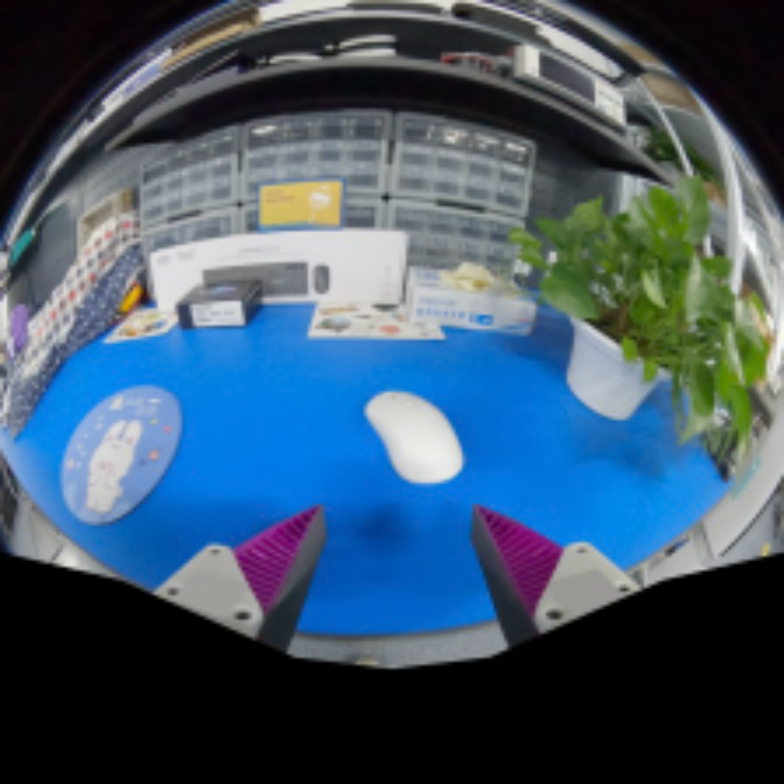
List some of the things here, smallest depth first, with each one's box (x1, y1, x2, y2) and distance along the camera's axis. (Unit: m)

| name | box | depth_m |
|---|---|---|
| white computer mouse | [364, 392, 466, 483] | 0.260 |
| clear plastic drawer cabinet | [242, 112, 392, 203] | 0.413 |
| yellow card | [259, 178, 346, 231] | 0.423 |
| small black box | [178, 280, 262, 329] | 0.426 |
| clear plastic drawer cabinet | [388, 112, 536, 217] | 0.429 |
| white blue tissue box | [406, 266, 536, 336] | 0.469 |
| clear plastic drawer cabinet | [140, 206, 238, 259] | 0.470 |
| sticker sheet | [308, 304, 444, 340] | 0.484 |
| clear plastic drawer cabinet | [242, 196, 385, 234] | 0.499 |
| clear plastic drawer cabinet | [388, 200, 522, 276] | 0.540 |

